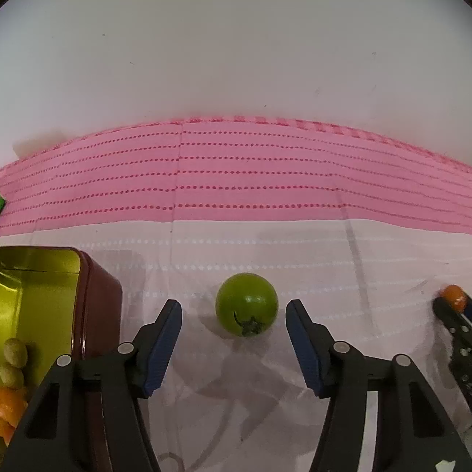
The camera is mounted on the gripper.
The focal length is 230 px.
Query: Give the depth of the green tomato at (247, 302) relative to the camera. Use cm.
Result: 11.3cm.
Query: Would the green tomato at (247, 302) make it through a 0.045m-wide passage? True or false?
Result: True.
